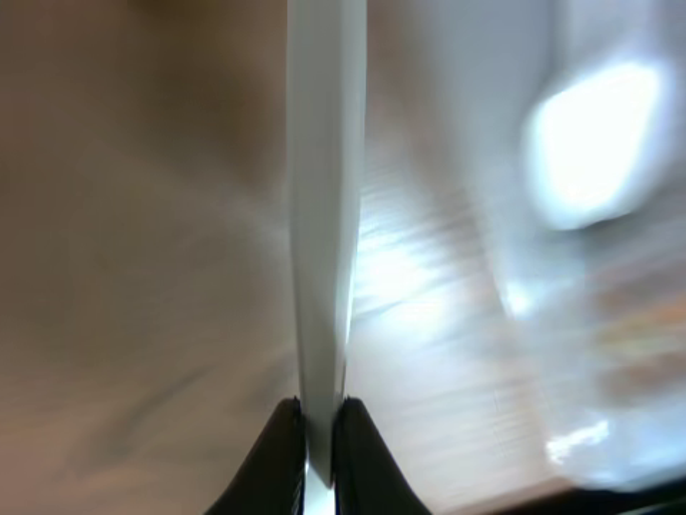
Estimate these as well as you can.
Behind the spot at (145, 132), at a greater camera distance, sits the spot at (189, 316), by 0.042 m.
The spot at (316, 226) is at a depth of 0.201 m.
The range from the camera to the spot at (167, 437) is 0.250 m.
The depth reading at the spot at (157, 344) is 0.220 m.
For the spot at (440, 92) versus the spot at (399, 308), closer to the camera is the spot at (440, 92).
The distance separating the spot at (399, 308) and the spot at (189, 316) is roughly 0.102 m.
